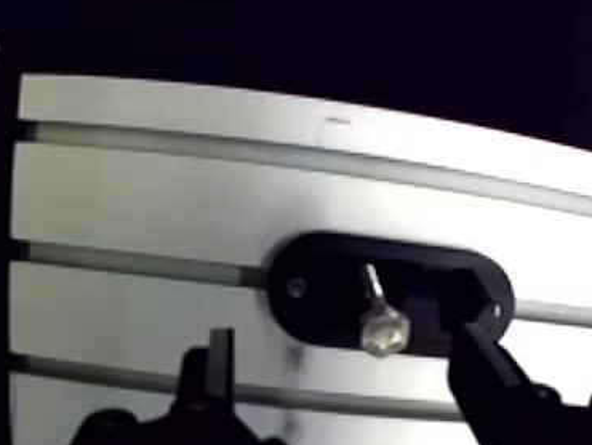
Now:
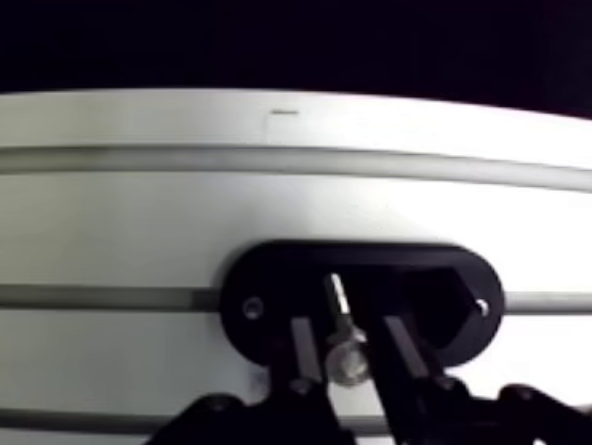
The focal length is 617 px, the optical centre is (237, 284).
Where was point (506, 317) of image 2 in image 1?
[514, 321]
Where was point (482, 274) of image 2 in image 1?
[497, 279]
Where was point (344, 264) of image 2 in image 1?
[380, 258]
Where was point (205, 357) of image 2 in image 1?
[249, 328]
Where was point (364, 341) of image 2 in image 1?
[393, 319]
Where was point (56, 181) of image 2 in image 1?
[132, 158]
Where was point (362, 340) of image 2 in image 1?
[397, 317]
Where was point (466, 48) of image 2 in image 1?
[500, 81]
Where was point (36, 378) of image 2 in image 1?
[90, 334]
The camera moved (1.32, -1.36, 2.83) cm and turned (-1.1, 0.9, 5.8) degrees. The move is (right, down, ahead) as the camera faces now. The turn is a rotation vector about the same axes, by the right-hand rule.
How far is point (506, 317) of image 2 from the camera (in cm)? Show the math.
In image 1: (514, 321)
Lens distortion: too large to triangulate
Depth: about 22.3 cm
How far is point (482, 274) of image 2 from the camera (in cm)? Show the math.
In image 1: (497, 279)
Lens distortion: too large to triangulate
Depth: about 20.9 cm
